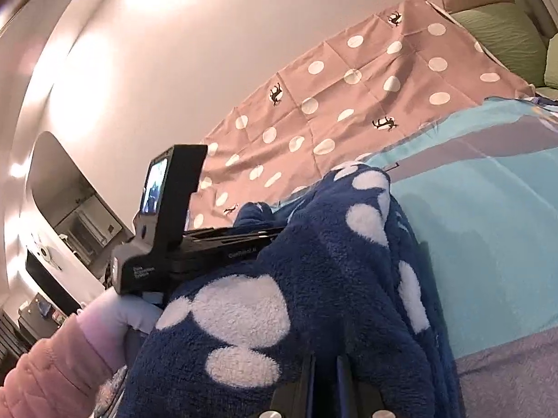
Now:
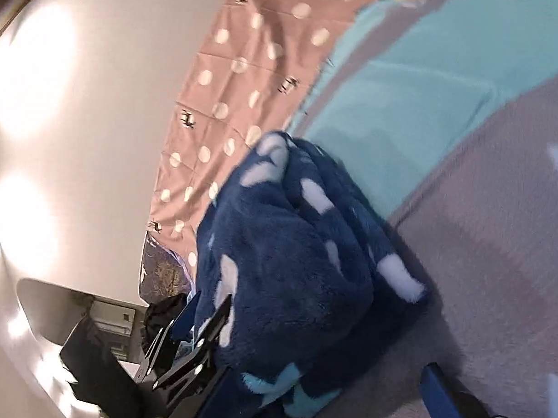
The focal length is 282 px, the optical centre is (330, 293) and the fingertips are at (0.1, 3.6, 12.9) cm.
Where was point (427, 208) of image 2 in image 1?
[504, 377]
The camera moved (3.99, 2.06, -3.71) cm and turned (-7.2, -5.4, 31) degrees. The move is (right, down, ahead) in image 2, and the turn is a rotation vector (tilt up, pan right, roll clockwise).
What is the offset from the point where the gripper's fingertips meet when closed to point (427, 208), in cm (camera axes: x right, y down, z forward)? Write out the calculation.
In image 1: (504, 377)
Lens distortion: too large to triangulate
Depth by eye ≈ 13.0 cm
Right of the camera ≈ 4.8 cm
Down from the camera ≈ -4.3 cm
Offset = (right, down, depth) − fingertips = (4.8, -4.3, 13.0) − (0.1, 3.6, 12.9) = (4.7, -7.9, 0.1) cm
Between the fingers? no
